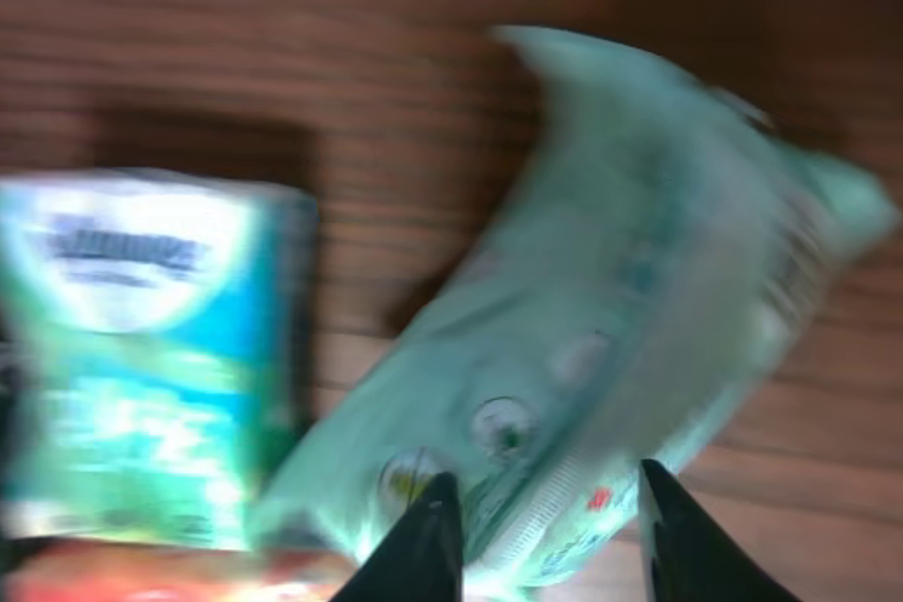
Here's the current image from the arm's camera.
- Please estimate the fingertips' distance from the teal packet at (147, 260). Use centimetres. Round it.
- approx 8 centimetres
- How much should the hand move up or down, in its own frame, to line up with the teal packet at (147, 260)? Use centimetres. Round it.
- up by 4 centimetres
